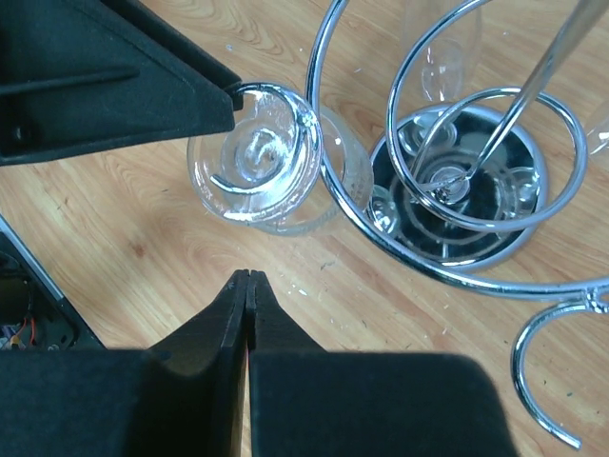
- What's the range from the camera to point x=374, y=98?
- Point x=374, y=98 has a depth from the camera of 39.1 centimeters.
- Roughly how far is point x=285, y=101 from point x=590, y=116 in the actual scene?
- The distance separating point x=285, y=101 and point x=590, y=116 is roughly 30.1 centimeters.
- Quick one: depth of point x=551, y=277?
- In this image, the depth of point x=551, y=277 is roughly 34.3 centimeters.
